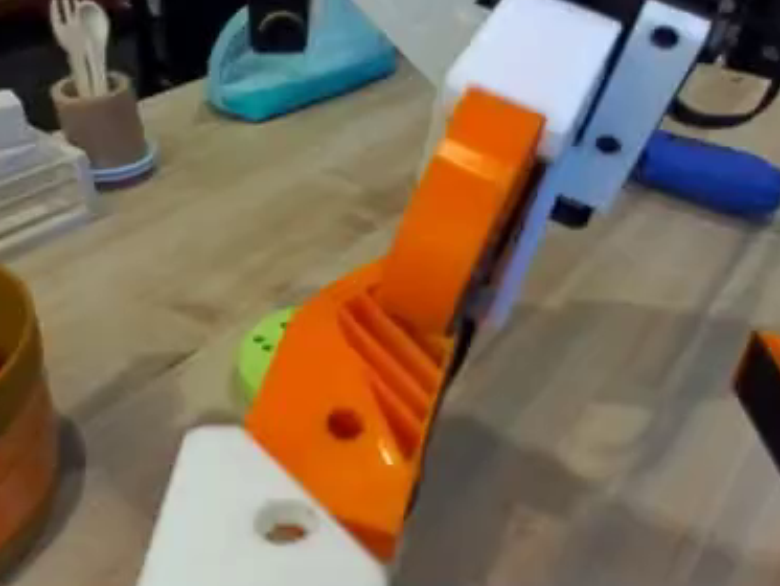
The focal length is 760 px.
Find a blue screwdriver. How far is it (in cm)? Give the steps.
Position in the image: (709, 174)
Endpoints: (715, 211), (733, 148)
Span in the image = sqrt((733 - 715)^2 + (211 - 148)^2) = 66 px
Physical span ≈ 4.7 cm
Depth = focal length * physical span / span in the image = 760 * 4.7 / 66 = 54.1 cm
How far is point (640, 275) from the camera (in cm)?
52.2
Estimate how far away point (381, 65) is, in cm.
78.0
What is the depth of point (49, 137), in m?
0.536
